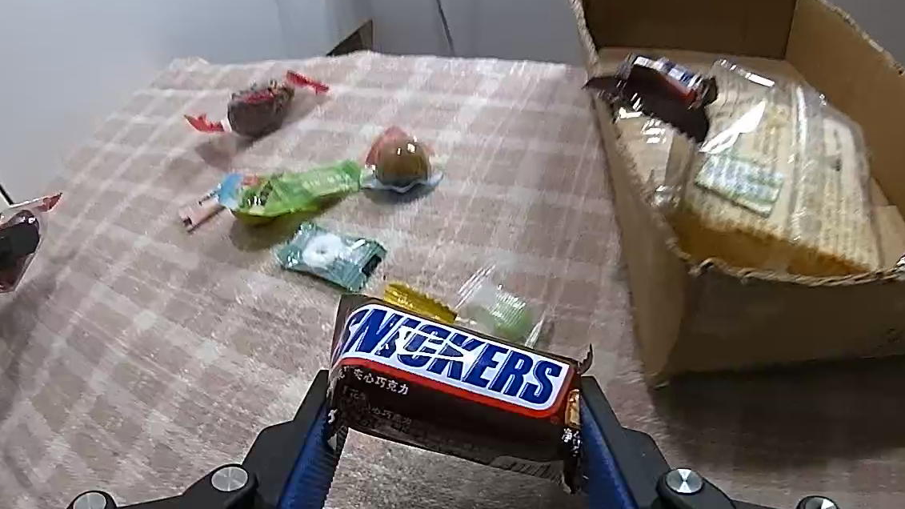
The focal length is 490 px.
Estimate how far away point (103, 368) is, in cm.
17.9
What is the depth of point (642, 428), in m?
0.139
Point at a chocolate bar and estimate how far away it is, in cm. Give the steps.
Position in the image: (414, 380)
Endpoints: (439, 452), (473, 331)
Apparent span = √((473 − 439)² + (452 − 331)²) = 126 px
Physical span ≈ 2.8 cm
Distance from the camera = focal length × physical span / apparent span = 490 × 2.8 / 126 = 10.9 cm
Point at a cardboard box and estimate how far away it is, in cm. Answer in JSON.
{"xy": [708, 314], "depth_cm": 10.8}
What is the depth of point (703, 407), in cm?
14.0
